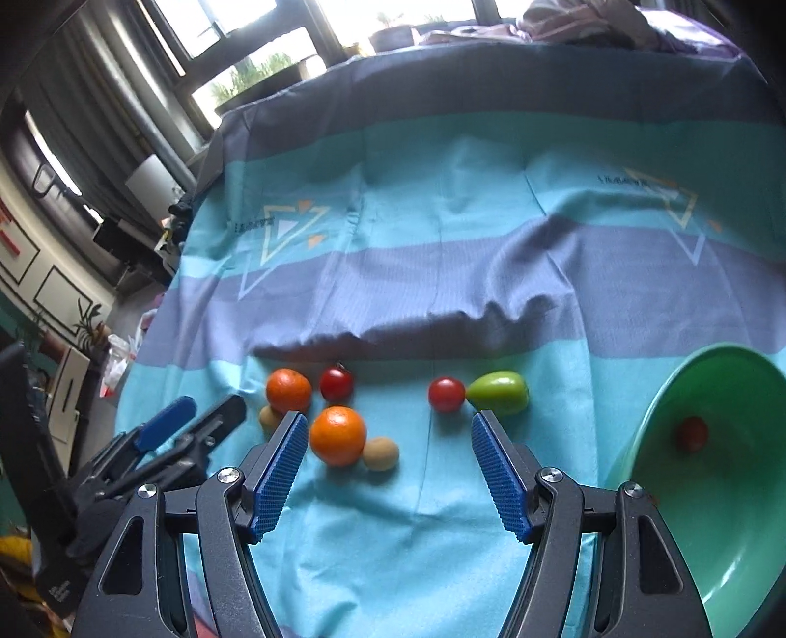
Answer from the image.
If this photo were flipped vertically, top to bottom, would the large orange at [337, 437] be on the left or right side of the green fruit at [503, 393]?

left

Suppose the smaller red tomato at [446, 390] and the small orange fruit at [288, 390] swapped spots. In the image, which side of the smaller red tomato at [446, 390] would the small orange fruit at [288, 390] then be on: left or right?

right

